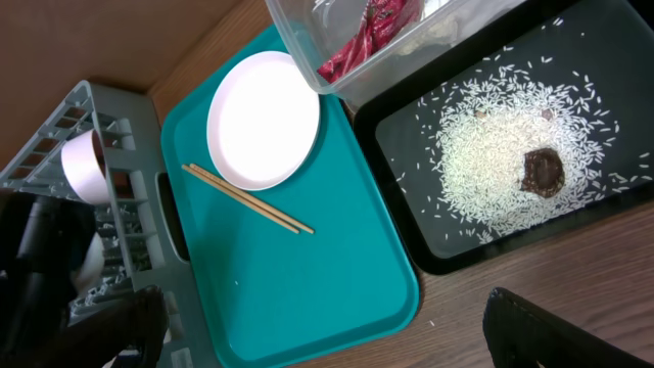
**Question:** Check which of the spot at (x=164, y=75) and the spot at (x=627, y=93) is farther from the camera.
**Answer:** The spot at (x=164, y=75)

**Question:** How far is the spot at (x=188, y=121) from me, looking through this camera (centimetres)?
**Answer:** 53.3 centimetres

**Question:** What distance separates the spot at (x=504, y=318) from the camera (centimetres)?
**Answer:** 8.5 centimetres

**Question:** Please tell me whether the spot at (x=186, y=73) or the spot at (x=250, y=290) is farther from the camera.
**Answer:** The spot at (x=186, y=73)

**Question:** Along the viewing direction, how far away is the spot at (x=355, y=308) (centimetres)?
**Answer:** 37.6 centimetres

